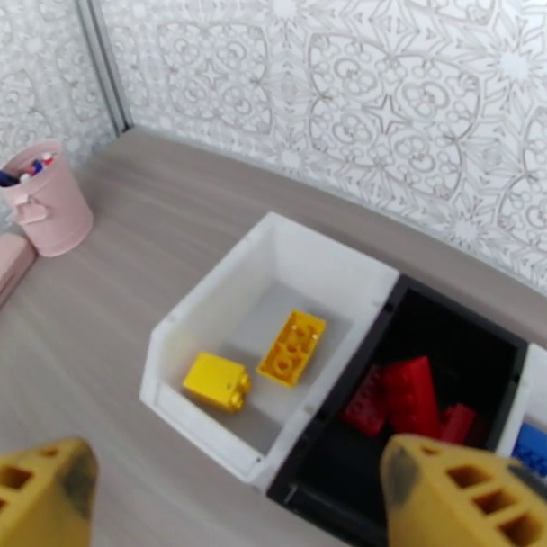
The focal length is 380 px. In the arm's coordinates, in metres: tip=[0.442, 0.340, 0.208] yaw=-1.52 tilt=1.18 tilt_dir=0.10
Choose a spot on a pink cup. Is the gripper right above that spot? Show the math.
Pink cup: at (52, 211)
Where the gripper would land: (279, 510)
Gap right in the image ~ -0.234 m
Gap up in the image ~ 0.285 m
Image right, in the arm's axes = (cos(yaw), sin(yaw)) = (cos(-1.52), sin(-1.52)) = (0.051, -0.999)
Image up, in the arm's axes = (-sin(yaw), cos(yaw)) = (0.999, 0.051)
Move = gap right * image right + gap up * image up = -0.234 * (0.051, -0.999) + 0.285 * (0.999, 0.051) = (0.273, 0.248) m
Goal = tip + move = (0.442, 0.340) + (0.273, 0.248) = (0.715, 0.588) m
Length of the move = sqrt(0.273**2 + 0.248**2) = 0.369 m
Lined up (within 0.02 m)? 0.369 >= 0.02, so no
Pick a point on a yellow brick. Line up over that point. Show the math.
Yellow brick: at (218, 381)
Where the gripper would land: (279, 510)
Gap right in the image ~ -0.041 m
Gap up in the image ~ 0.098 m
Image right, in the arm's axes = (cos(yaw), sin(yaw)) = (cos(-1.52), sin(-1.52)) = (0.051, -0.999)
Image up, in the arm's axes = (-sin(yaw), cos(yaw)) = (0.999, 0.051)
Move = gap right * image right + gap up * image up = -0.041 * (0.051, -0.999) + 0.098 * (0.999, 0.051) = (0.096, 0.046) m
Goal = tip + move = (0.442, 0.340) + (0.096, 0.046) = (0.538, 0.386) m
Length of the move = sqrt(0.096**2 + 0.046**2) = 0.106 m
Lined up before moving (within 0.02 m)? 0.106 >= 0.02, so no
